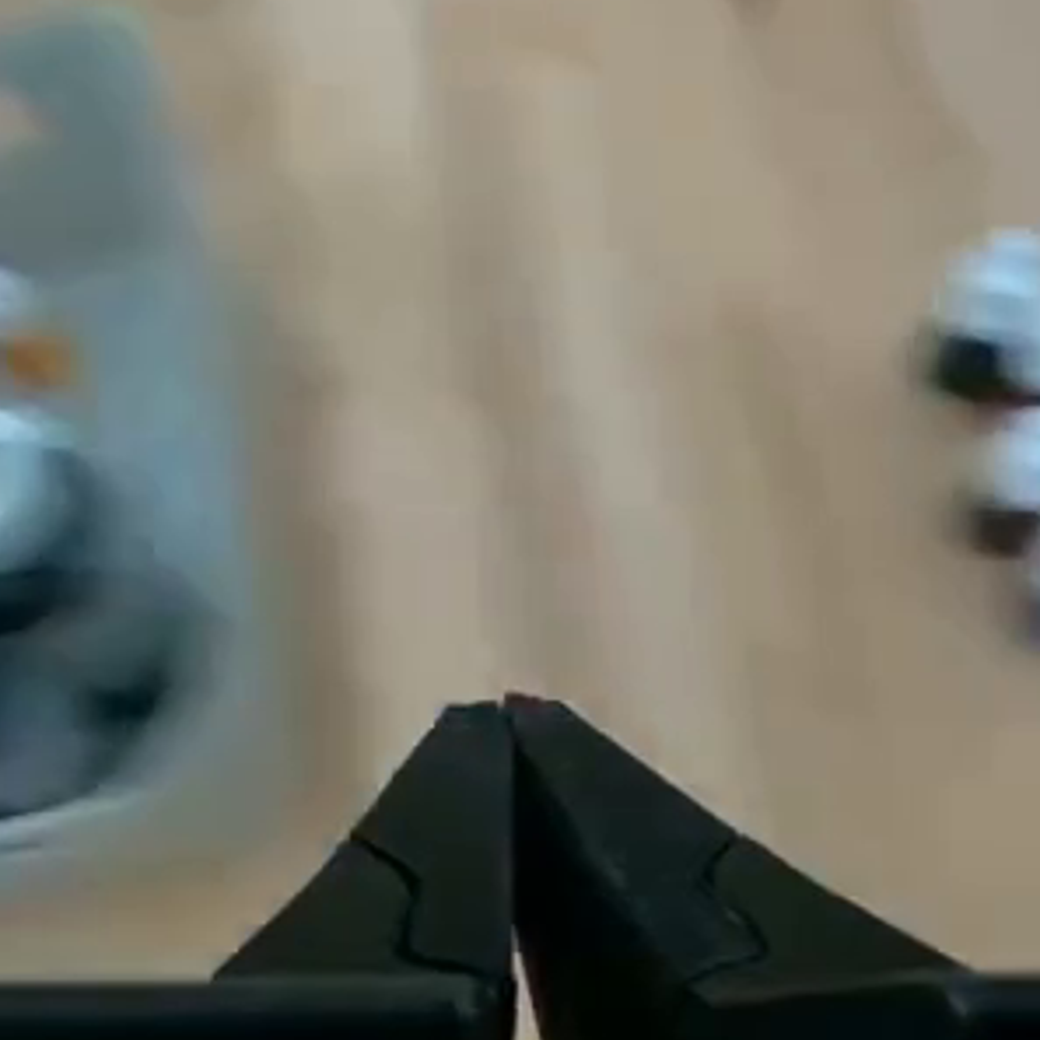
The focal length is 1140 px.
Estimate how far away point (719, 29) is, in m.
0.34
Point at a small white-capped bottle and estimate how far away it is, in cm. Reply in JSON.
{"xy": [996, 288], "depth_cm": 24.3}
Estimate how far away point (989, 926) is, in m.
0.23
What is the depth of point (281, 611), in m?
0.28
